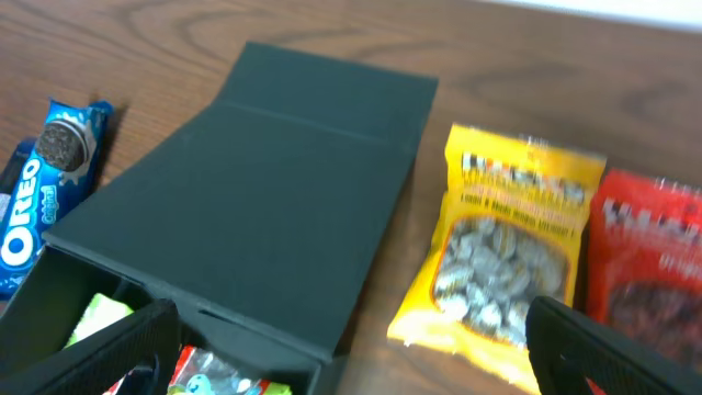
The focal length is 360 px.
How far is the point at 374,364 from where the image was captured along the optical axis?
24.8 cm

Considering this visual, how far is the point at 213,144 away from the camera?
0.982 ft

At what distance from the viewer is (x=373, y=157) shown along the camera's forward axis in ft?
0.966

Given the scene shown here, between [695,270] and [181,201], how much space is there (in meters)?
0.334

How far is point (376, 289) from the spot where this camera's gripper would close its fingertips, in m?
0.176

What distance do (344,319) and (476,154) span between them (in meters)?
0.162

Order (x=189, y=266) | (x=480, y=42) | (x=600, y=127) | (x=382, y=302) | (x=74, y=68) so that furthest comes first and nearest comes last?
(x=74, y=68), (x=480, y=42), (x=600, y=127), (x=382, y=302), (x=189, y=266)

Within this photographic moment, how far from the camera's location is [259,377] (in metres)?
0.242

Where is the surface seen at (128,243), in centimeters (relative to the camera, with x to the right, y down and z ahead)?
(-13.8, 3.0, 22.3)

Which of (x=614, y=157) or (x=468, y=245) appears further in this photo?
(x=614, y=157)

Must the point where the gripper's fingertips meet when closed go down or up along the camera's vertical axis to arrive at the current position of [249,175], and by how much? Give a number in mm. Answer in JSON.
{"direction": "up", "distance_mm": 51}

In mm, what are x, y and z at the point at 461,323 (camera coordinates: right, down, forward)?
(72, 81, 226)

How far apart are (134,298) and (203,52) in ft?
0.825

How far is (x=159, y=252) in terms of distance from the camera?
0.219 metres

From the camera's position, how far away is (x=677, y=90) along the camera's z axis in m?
0.292

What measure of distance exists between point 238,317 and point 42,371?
13.5 centimetres

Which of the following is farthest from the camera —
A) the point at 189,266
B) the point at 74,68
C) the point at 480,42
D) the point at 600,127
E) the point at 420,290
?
the point at 74,68

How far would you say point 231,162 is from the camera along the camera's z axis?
283mm

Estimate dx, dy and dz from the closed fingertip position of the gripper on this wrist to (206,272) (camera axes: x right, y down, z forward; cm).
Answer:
(-8.3, 1.1, 11.5)

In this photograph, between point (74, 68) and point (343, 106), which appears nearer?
point (343, 106)

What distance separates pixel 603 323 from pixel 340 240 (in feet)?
0.552

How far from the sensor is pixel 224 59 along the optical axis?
1.199 feet

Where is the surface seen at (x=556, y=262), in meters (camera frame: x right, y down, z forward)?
(0.137, 0.044, 0.232)

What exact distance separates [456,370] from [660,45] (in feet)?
1.075

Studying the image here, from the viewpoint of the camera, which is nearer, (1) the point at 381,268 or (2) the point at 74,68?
(1) the point at 381,268

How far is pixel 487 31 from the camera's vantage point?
0.337 meters

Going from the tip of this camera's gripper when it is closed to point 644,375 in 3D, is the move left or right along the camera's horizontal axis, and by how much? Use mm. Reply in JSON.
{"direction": "right", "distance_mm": 50}
